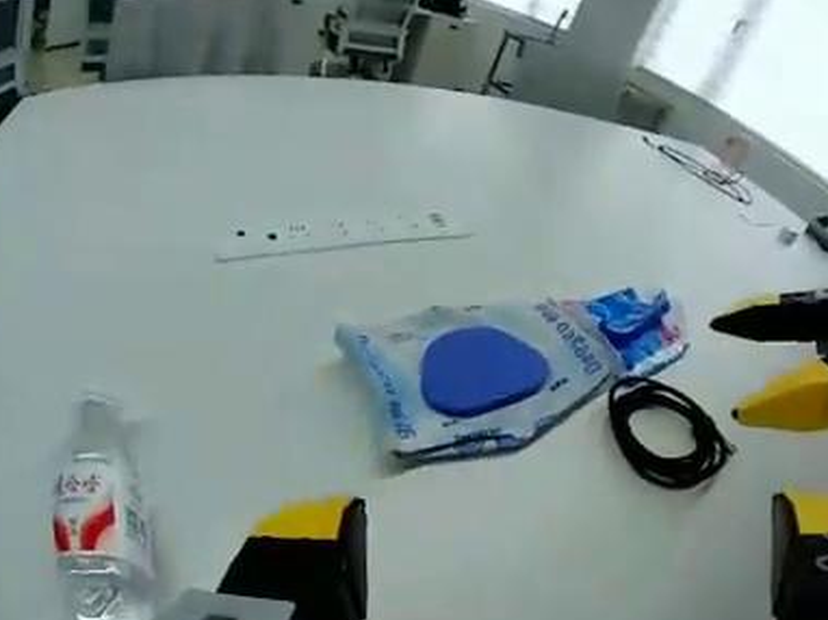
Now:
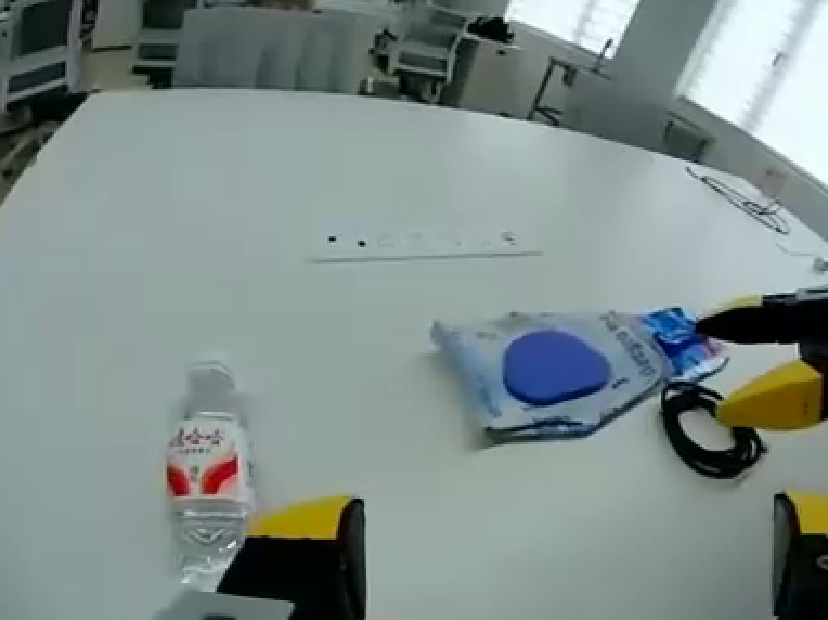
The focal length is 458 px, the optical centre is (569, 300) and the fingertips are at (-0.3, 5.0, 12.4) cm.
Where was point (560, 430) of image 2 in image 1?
[487, 446]
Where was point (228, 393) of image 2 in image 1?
[118, 423]
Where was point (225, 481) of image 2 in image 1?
[102, 534]
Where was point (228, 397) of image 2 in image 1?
[119, 428]
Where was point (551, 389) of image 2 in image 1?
[478, 396]
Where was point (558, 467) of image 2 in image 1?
[487, 489]
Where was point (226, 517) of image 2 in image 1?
[104, 574]
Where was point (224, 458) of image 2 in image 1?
[101, 507]
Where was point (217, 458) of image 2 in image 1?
[94, 507]
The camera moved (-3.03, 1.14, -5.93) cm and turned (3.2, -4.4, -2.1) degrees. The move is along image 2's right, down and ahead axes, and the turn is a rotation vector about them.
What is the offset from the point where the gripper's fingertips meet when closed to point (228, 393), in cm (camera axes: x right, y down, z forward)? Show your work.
In image 1: (118, 423)
Lens distortion: too large to triangulate
Estimated depth ≈ 21.8 cm
Right of the camera ≈ -20.8 cm
Down from the camera ≈ 5.7 cm
From the fingertips = (right, down, depth) − fingertips = (-20.8, 5.7, 21.8) − (-0.3, 5.0, 12.4) = (-20.5, 0.7, 9.4) cm
Between the fingers? no
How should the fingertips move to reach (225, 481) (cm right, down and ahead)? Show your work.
In image 1: (102, 534)
Lens distortion: too large to triangulate
Estimated depth ≈ 16.4 cm
Right of the camera ≈ -16.9 cm
Down from the camera ≈ 8.9 cm
From the fingertips = (right, down, depth) − fingertips = (-16.9, 8.9, 16.4) − (-0.3, 5.0, 12.4) = (-16.6, 3.9, 4.0) cm
Between the fingers? no
